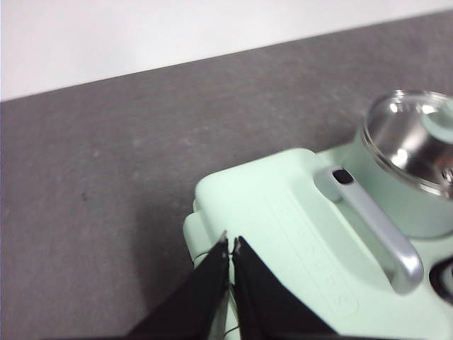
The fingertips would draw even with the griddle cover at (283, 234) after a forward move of 18 cm.
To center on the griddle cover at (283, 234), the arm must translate right.
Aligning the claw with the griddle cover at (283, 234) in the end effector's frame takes 5 cm right and 11 cm down.
